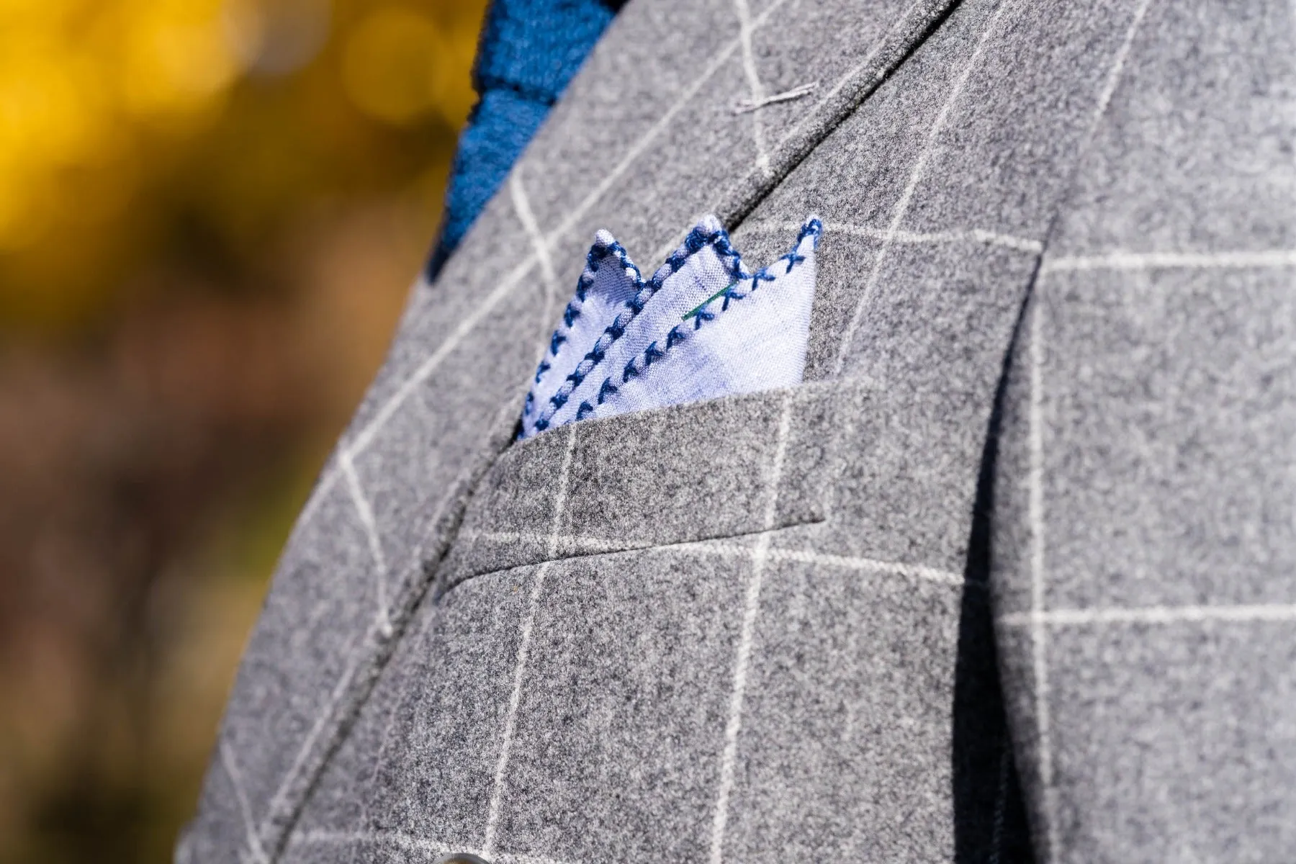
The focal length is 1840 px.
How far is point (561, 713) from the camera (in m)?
0.481
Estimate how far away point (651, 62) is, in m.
0.622
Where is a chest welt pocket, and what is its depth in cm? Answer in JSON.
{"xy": [652, 479], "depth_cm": 47.9}
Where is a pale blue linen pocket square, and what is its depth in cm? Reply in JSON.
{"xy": [675, 330], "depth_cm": 49.2}
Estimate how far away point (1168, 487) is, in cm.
39.8
